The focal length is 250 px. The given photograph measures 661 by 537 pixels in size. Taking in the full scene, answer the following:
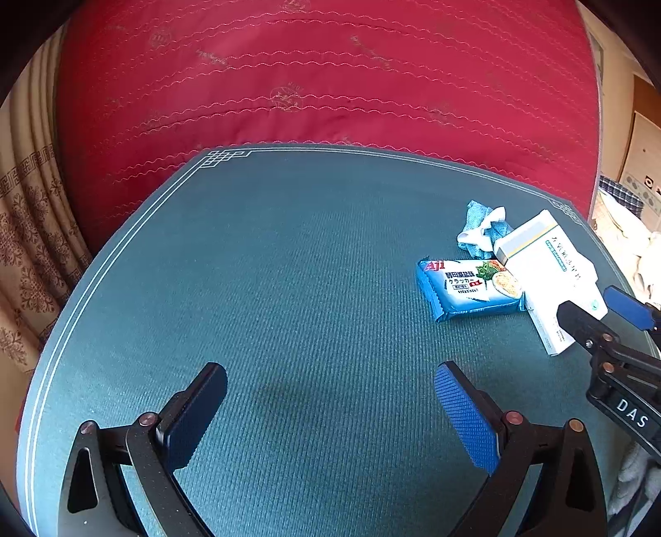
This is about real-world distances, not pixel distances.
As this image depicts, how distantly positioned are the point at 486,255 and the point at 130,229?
0.364 m

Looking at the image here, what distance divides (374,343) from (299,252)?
96 mm

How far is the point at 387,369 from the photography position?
0.141m

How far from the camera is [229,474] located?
9.7 centimetres

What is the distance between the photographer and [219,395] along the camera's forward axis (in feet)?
0.329

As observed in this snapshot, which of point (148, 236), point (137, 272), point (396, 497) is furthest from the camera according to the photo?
point (148, 236)

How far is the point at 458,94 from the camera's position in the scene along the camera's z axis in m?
0.370

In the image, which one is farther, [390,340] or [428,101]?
[428,101]

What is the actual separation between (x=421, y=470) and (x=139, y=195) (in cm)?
73.3

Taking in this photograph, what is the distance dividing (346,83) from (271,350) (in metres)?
0.499

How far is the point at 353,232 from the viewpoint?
22.0 cm

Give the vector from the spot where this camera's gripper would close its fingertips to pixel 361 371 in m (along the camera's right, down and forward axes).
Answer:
(0.017, 0.011, 0.009)

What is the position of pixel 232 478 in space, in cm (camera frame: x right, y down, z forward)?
(-5.0, 9.3, 9.5)

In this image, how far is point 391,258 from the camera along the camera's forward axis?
0.660 ft

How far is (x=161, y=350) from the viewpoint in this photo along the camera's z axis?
138mm

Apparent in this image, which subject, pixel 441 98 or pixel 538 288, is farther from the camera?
pixel 441 98

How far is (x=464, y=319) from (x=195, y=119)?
580 millimetres

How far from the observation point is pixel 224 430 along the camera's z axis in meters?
0.112

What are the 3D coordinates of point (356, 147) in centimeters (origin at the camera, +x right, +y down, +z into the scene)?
(4.0, -23.7, 37.2)

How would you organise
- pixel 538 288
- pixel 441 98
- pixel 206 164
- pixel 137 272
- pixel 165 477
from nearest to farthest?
pixel 165 477 → pixel 538 288 → pixel 137 272 → pixel 206 164 → pixel 441 98

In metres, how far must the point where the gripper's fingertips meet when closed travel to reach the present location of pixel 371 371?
0.027

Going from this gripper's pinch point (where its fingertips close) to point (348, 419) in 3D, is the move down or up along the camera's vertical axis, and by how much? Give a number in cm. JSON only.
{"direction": "down", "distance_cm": 3.2}

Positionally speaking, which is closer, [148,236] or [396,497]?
[396,497]

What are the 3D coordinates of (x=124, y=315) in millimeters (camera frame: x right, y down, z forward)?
(-164, 19, 152)

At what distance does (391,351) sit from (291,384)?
62 mm

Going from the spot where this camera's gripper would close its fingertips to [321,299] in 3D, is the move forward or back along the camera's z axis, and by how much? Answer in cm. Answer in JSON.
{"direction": "forward", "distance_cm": 4.2}

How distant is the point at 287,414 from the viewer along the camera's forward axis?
0.122 m
